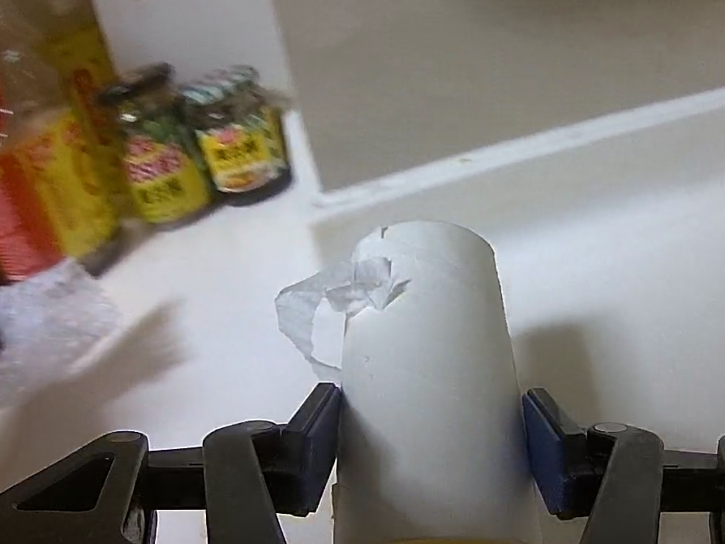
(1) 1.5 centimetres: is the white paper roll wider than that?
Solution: yes
